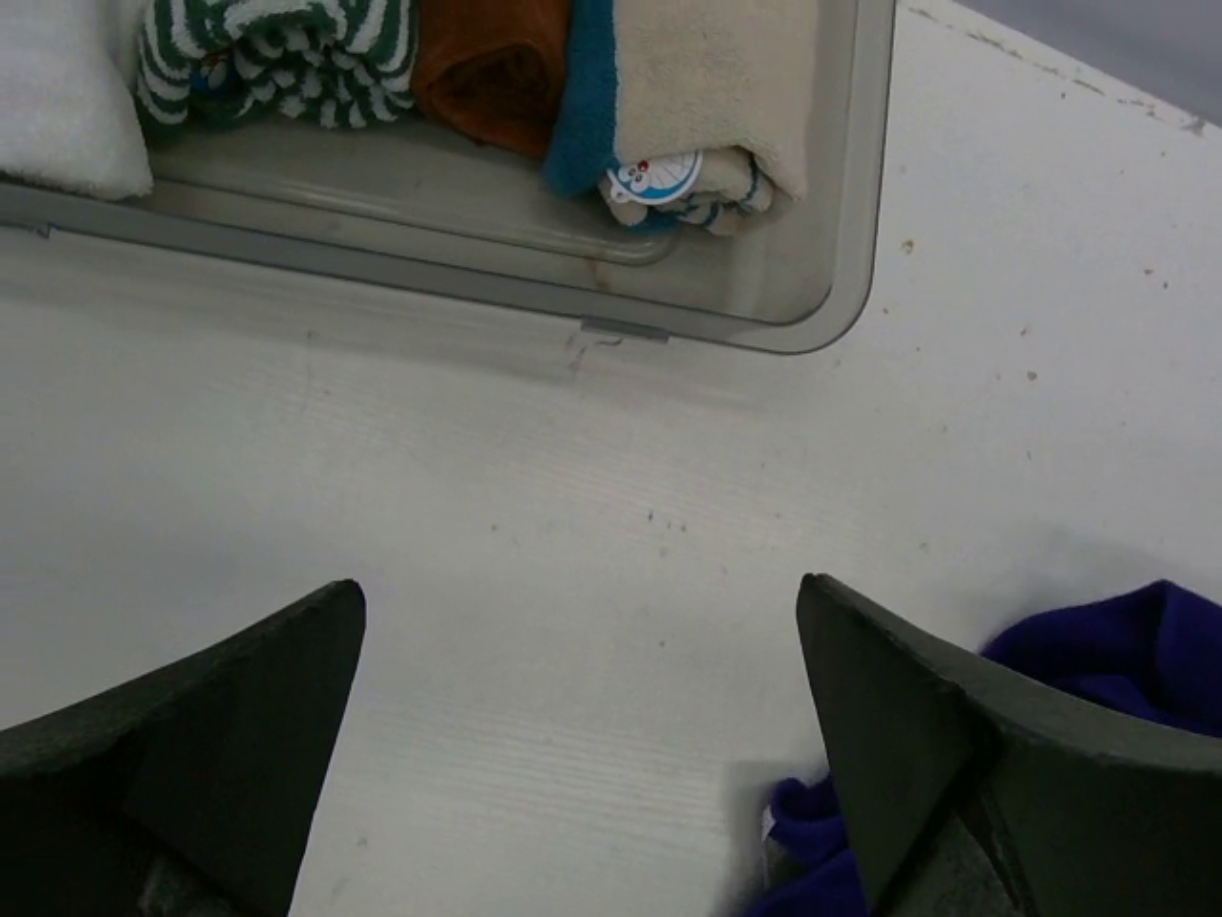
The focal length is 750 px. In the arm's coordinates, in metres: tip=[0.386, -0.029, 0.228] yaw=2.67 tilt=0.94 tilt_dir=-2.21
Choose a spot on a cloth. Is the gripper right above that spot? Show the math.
Cloth: at (222, 62)
Going straight down, the gripper lands at: (502, 549)
Offset right in the image ≈ -0.121 m
Offset up in the image ≈ 0.201 m
Image right, in the arm's axes = (cos(yaw), sin(yaw)) = (cos(2.67), sin(2.67)) = (-0.891, 0.454)
Image up, in the arm's axes = (-sin(yaw), cos(yaw)) = (-0.454, -0.891)
Move = offset right × image right + offset up × image up = -0.121 × (-0.891, 0.454) + 0.201 × (-0.454, -0.891) = (0.017, -0.234) m
Goal = tip + move = (0.386, -0.029) + (0.017, -0.234) = (0.403, -0.263) m
Distance to move = √(0.017² + (-0.234)²) = 0.235 m
Lined up (within 0.02 m)? 0.235 ≥ 0.02, so no
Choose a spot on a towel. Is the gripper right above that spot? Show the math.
Towel: at (690, 96)
Going straight down, the gripper lands at: (502, 549)
Offset right in the image ≈ 0.067 m
Offset up in the image ≈ 0.184 m
Image right, in the arm's axes = (cos(yaw), sin(yaw)) = (cos(2.67), sin(2.67)) = (-0.891, 0.454)
Image up, in the arm's axes = (-sin(yaw), cos(yaw)) = (-0.454, -0.891)
Move = offset right × image right + offset up × image up = 0.067 × (-0.891, 0.454) + 0.184 × (-0.454, -0.891) = (-0.143, -0.134) m
Goal = tip + move = (0.386, -0.029) + (-0.143, -0.134) = (0.243, -0.163) m
Distance to move = √((-0.143)² + (-0.134)²) = 0.196 m
Lined up (within 0.02 m)? 0.196 ≥ 0.02, so no
